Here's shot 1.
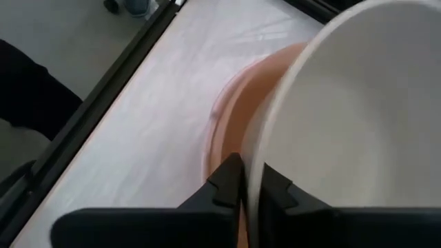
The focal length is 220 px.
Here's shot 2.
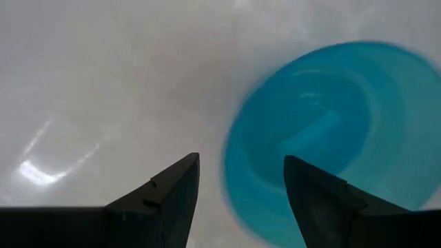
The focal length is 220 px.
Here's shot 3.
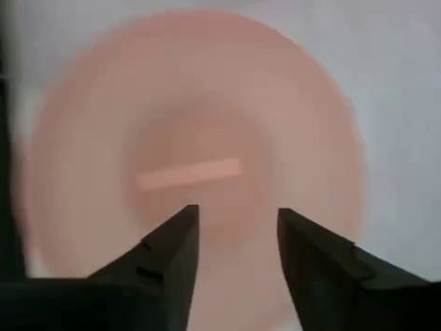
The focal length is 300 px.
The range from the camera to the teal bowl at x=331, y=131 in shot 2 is 13.2 cm.
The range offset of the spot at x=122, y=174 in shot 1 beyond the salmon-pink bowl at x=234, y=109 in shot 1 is 5.5 cm.
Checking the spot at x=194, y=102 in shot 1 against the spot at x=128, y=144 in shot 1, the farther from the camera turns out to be the spot at x=194, y=102 in shot 1.
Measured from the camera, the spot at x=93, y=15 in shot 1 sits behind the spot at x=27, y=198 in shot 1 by 89.0 cm.
